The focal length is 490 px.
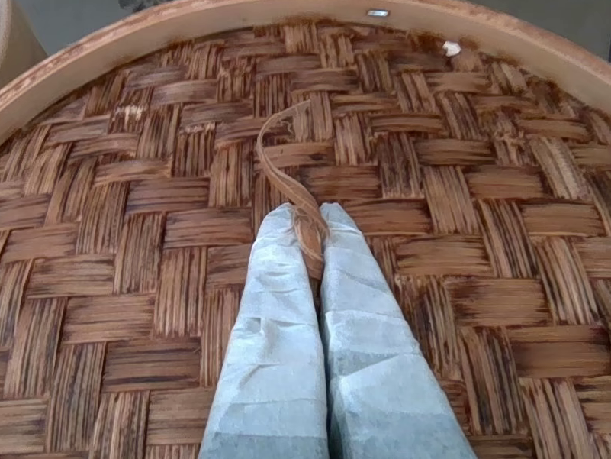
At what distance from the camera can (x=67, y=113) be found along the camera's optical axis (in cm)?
17.4

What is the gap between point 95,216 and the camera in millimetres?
152

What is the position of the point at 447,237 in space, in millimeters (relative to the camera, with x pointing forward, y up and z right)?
(144, -2, 40)

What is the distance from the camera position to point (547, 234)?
145 millimetres

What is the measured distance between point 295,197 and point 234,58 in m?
0.080

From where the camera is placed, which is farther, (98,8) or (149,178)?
(98,8)

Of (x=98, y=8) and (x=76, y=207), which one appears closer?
(x=76, y=207)

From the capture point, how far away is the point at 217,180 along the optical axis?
157 mm

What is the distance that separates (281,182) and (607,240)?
93mm

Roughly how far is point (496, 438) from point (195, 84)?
5.79 inches

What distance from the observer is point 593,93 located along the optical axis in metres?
0.173

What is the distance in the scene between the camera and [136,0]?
512mm

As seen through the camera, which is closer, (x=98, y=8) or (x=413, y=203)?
(x=413, y=203)

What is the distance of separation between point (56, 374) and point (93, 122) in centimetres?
9.0

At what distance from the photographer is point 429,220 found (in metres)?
0.147

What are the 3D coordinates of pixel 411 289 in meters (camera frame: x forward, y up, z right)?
(0.134, -0.016, 0.028)

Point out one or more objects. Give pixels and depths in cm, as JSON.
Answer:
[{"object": "lid", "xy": [462, 223], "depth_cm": 14.7}]

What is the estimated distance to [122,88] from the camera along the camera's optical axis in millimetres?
180
